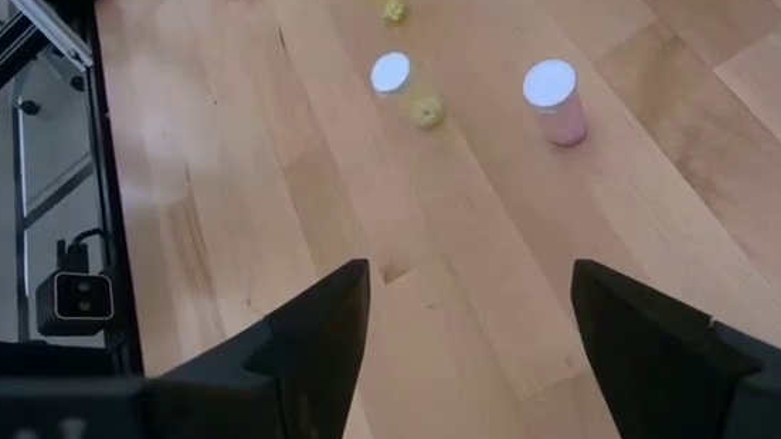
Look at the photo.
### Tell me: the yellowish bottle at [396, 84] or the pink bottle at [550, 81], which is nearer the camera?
pink bottle

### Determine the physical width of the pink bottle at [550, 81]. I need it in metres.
0.024

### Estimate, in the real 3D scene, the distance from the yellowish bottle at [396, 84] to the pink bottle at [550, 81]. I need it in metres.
0.090

